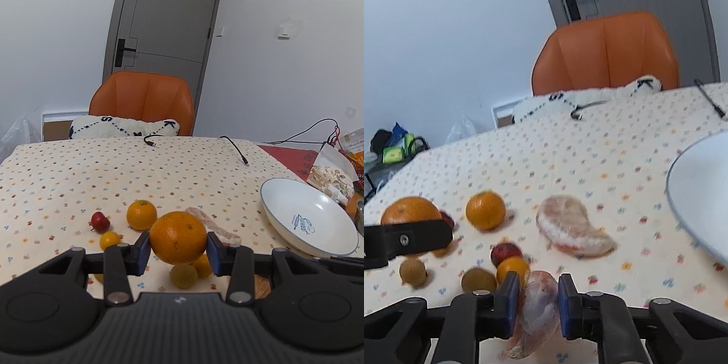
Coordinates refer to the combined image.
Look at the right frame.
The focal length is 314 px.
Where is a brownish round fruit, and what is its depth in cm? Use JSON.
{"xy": [478, 279], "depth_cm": 21.8}
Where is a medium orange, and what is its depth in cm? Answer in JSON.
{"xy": [486, 210], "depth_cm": 29.5}
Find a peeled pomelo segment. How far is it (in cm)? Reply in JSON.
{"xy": [538, 311], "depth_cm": 11.9}
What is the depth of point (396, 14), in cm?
149.5
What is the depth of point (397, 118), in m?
1.872
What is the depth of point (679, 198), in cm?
20.6
